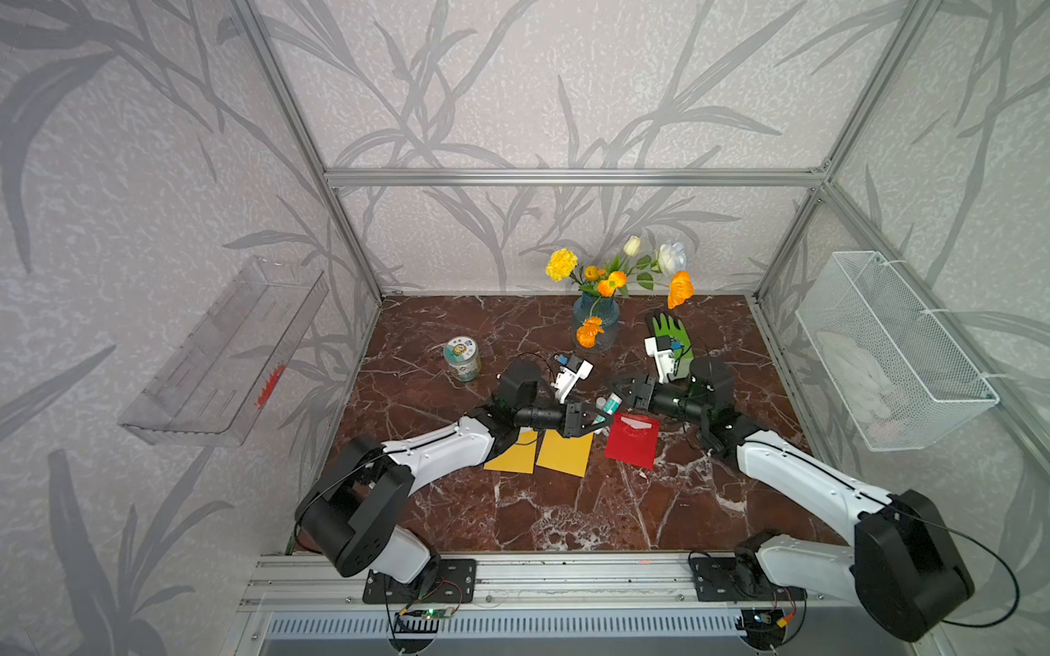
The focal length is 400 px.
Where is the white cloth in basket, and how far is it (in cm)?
(856, 374), 78.3 cm
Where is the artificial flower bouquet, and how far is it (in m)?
(669, 268), 0.832 m
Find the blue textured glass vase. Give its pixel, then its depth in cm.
(606, 308), 101.4 cm
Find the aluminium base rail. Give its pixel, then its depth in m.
(266, 581), 0.762 m
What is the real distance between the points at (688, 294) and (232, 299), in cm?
82.5
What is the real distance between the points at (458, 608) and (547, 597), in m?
0.161
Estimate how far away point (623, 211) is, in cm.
106.3
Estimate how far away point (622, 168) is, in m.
0.969
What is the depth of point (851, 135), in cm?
87.4
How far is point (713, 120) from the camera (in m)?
0.887
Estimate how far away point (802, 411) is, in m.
1.016
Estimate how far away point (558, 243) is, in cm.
114.1
